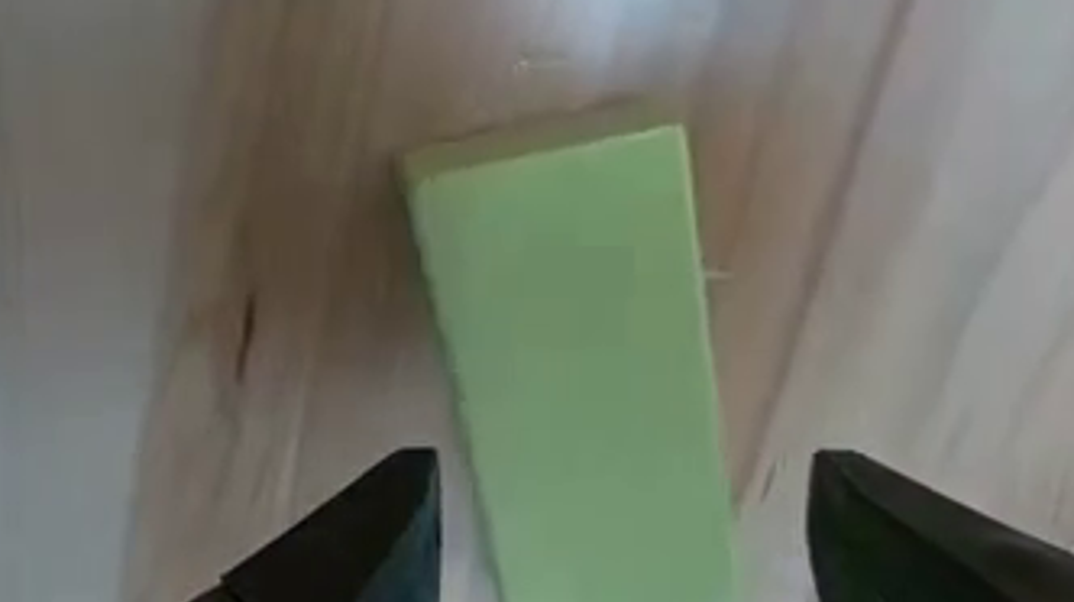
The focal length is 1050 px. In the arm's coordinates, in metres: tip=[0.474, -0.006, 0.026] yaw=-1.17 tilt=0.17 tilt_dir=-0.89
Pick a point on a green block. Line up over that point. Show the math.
Green block: at (574, 380)
Going straight down, the gripper lands at: (611, 457)
Gap right in the image ≈ -0.005 m
Gap up in the image ≈ 0.010 m
Image right, in the arm's axes = (cos(yaw), sin(yaw)) = (cos(-1.17), sin(-1.17)) = (0.390, -0.921)
Image up, in the arm's axes = (-sin(yaw), cos(yaw)) = (0.921, 0.390)
Move = gap right * image right + gap up * image up = -0.005 * (0.390, -0.921) + 0.010 * (0.921, 0.390) = (0.007, 0.009) m
New position = tip + move = (0.474, -0.006) + (0.007, 0.009) = (0.481, 0.003) m
Distance to move = sqrt(0.007^2 + 0.009^2) = 0.011 m
Lined up before the move (within 0.02 m)? 0.011 < 0.02, so yes
